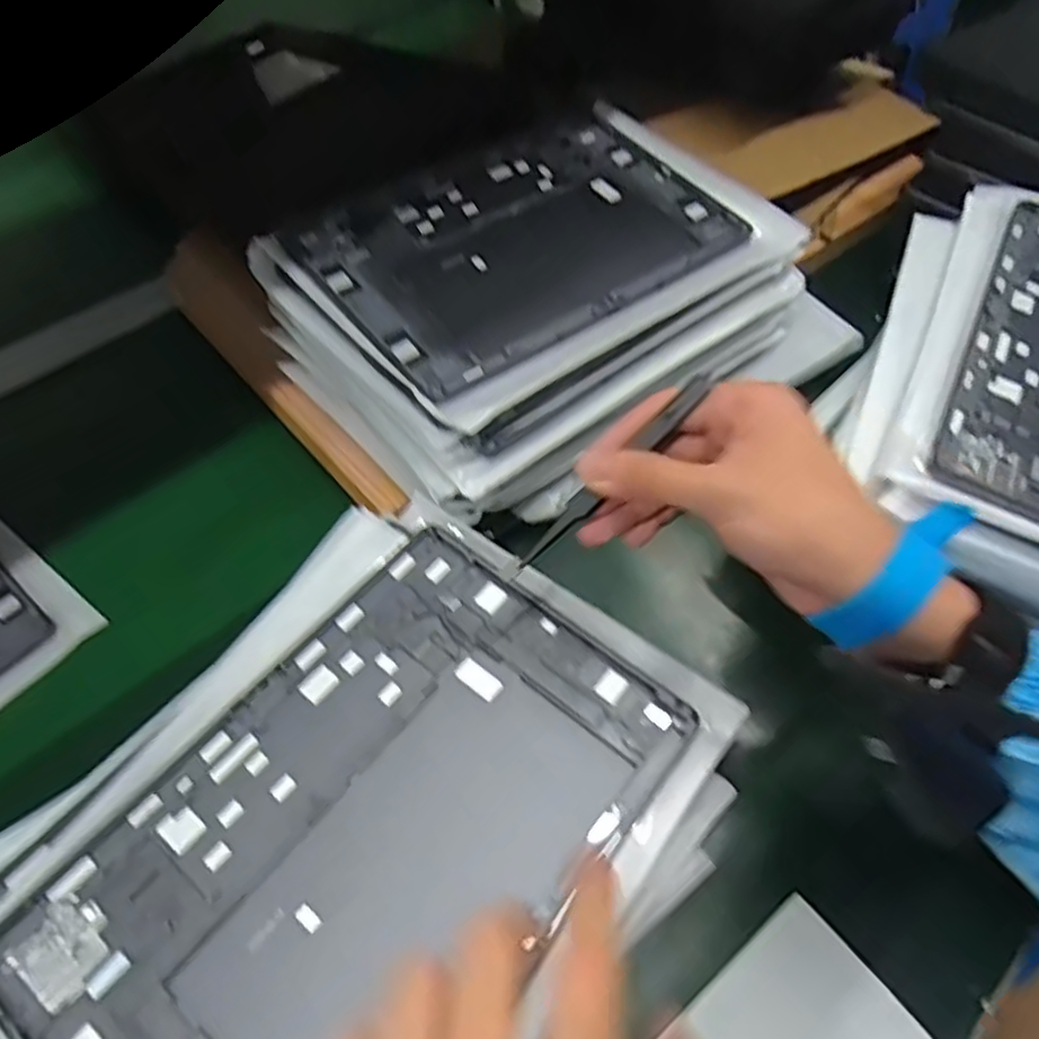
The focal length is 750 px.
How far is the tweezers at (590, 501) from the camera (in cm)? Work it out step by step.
Opposite edges: (519, 567), (713, 379)
True size across the view ~ 11.5 cm
Size in pixels = sqrt((713 - 519)**2 + (567 - 379)**2) = 270 px
Distance from the camera = focal length * true size / size in pixels = 750 * 11.5 / 270 = 31.9 cm
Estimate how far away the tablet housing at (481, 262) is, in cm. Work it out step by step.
Opposite edges: (270, 241), (751, 229)
True size across the view ~ 30.2 cm
Size in pixels = sqrt((751 - 270)**2 + (241 - 229)**2) = 481 px
Distance from the camera = focal length * true size / size in pixels = 750 * 30.2 / 481 = 47.1 cm
